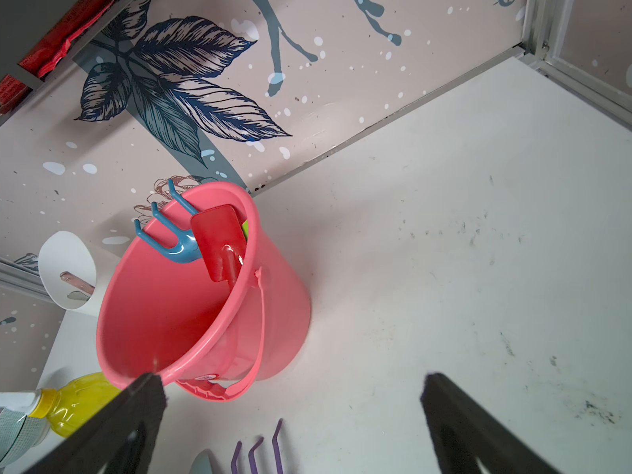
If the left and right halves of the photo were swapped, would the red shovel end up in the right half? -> yes
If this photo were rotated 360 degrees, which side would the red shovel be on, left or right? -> left
